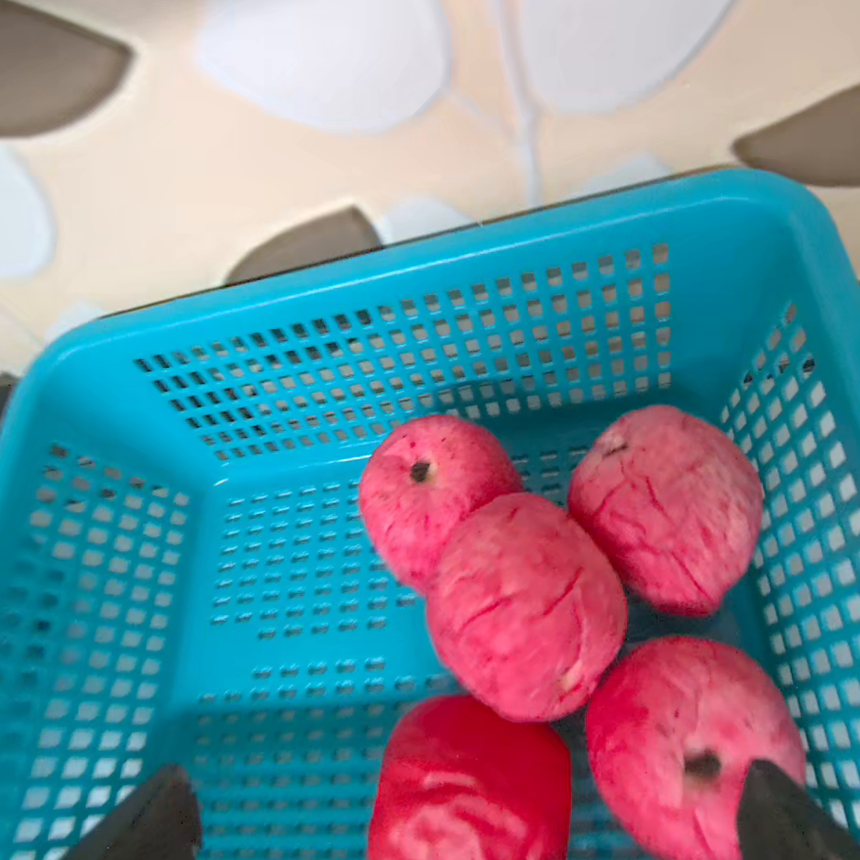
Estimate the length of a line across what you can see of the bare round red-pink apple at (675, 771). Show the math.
Physical size ~ 6.5 cm
Opposite edges: (630, 835), (754, 660)
Size in the image = sqrt((754 - 630)**2 + (835 - 660)**2) = 214 px
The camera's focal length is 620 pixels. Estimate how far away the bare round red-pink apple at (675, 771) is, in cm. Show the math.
Depth = focal length * physical size / size in the image = 620 * 6.5 / 214 = 18.8 cm
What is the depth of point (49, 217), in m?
0.25
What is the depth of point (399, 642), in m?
0.29
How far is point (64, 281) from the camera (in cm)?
28.1
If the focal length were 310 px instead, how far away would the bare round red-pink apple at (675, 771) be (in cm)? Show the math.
Depth = focal length * physical size / size in the image = 310 * 6.5 / 214 = 9.4 cm
